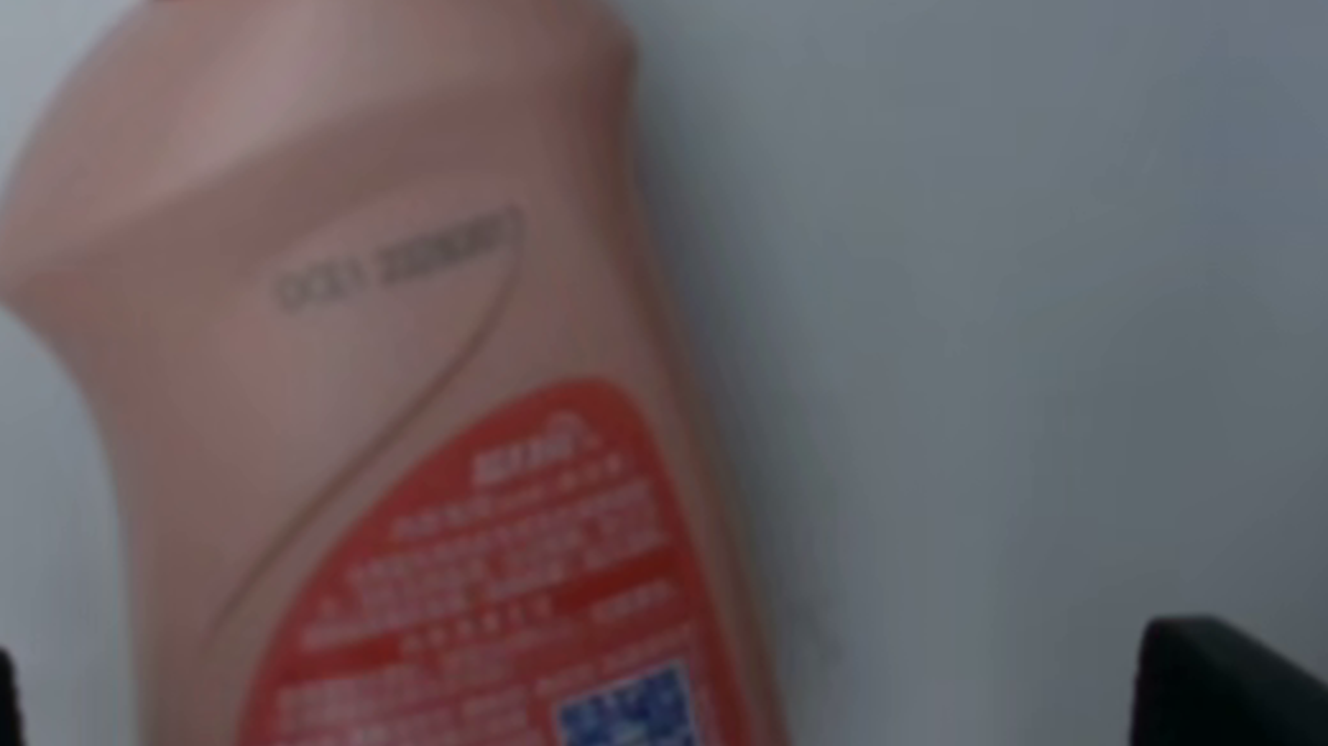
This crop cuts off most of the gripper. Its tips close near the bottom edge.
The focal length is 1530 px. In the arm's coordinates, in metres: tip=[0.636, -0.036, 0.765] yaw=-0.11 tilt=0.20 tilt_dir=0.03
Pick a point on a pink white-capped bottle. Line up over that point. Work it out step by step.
Pink white-capped bottle: at (402, 468)
Where the gripper would land: (580, 716)
Offset right in the picture ≈ -0.013 m
Offset up in the picture ≈ 0.022 m
Picture right, in the arm's axes = (cos(yaw), sin(yaw)) = (cos(-0.11), sin(-0.11)) = (0.994, -0.110)
Picture up, in the arm's axes = (-sin(yaw), cos(yaw)) = (0.110, 0.994)
Move = offset right · picture right + offset up · picture up = -0.013 · (0.994, -0.110) + 0.022 · (0.110, 0.994) = (-0.011, 0.023) m
New position = tip + move = (0.636, -0.036) + (-0.011, 0.023) = (0.625, -0.013) m
Length of the move = √((-0.011)² + 0.023²) = 0.025 m
Lined up already (within 0.02 m)? 0.025 ≥ 0.02, so no
